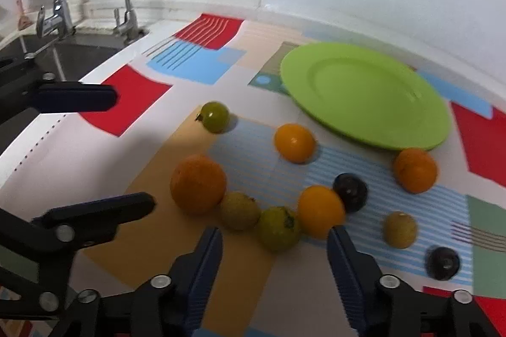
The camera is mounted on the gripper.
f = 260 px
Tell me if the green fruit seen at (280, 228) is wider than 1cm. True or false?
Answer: true
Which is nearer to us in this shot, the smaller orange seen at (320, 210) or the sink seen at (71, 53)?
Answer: smaller orange
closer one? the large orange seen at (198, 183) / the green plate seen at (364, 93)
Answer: large orange
